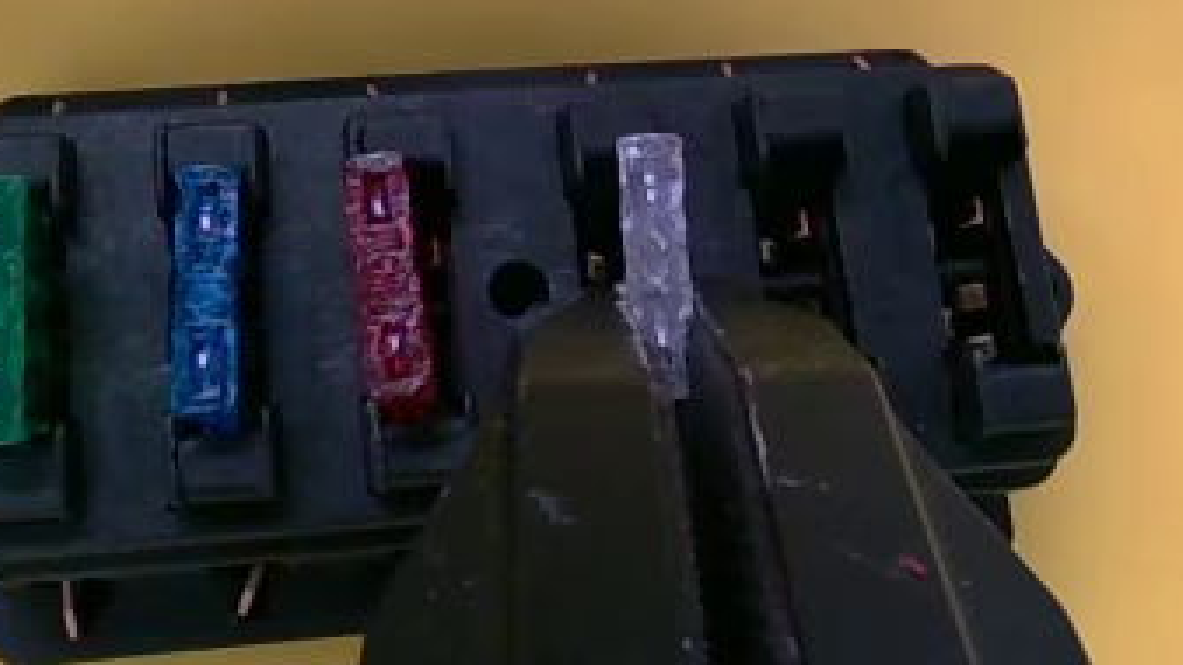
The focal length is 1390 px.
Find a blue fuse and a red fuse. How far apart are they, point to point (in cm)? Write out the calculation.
Blue fuse: pixel (204, 232), depth ≈ 11.0 cm
Red fuse: pixel (383, 243), depth ≈ 10.9 cm
Gap in the image plane ≈ 1.4 cm
Depth gap = 11.0 - 10.9 = 0.1 cm
Total distance = √(gap in the image plane² + depth gap²) = √(1.4² + 0.1²) = 1.4 cm
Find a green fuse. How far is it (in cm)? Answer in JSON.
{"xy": [1, 225], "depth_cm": 10.7}
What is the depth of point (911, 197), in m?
0.118
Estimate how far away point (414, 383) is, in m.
0.107
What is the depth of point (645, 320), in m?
0.097
